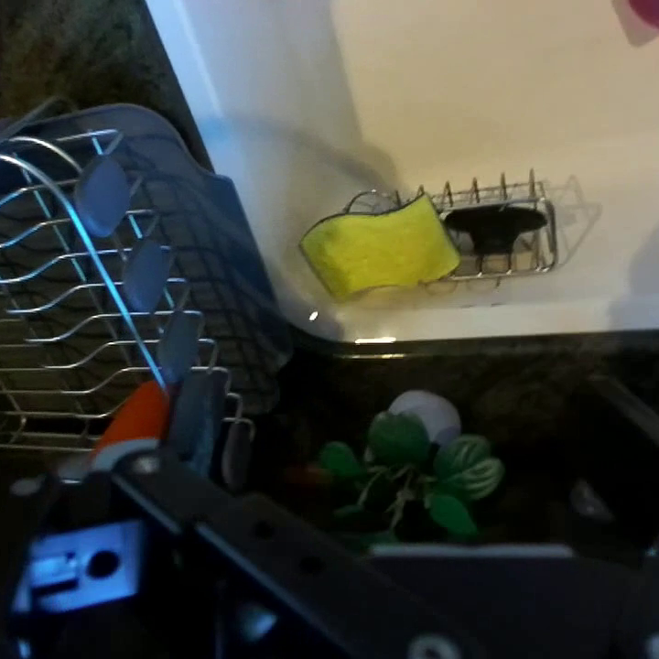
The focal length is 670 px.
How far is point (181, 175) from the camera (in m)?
0.47
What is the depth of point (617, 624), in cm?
7.5
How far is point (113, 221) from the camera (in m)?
0.41
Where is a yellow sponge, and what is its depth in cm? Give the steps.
Position in the image: (369, 250)
Endpoints: (311, 265), (447, 233)
Size in the image = √((447 - 311)² + (265 - 233)²) = 140 px
True size ≈ 12.1 cm
Depth = focal length · true size / size in the image = 670 · 12.1 / 140 = 57.9 cm
